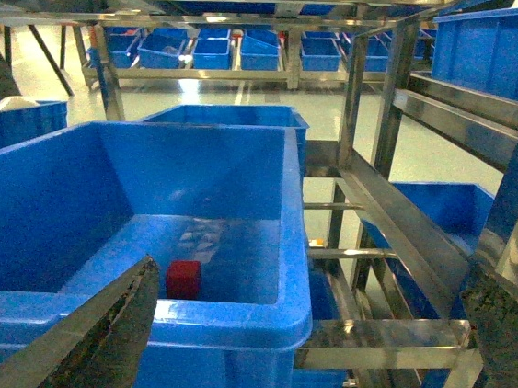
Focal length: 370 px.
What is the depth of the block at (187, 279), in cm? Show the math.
Real size ≈ 3.9 cm
Edges: (166, 279), (200, 279)
Apparent size = 200 - 166 = 34 px
Distance = focal length * real size / apparent size = 370 * 3.9 / 34 = 42.4 cm
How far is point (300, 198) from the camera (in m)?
0.321
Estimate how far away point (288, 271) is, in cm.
21.4
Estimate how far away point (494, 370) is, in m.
0.090
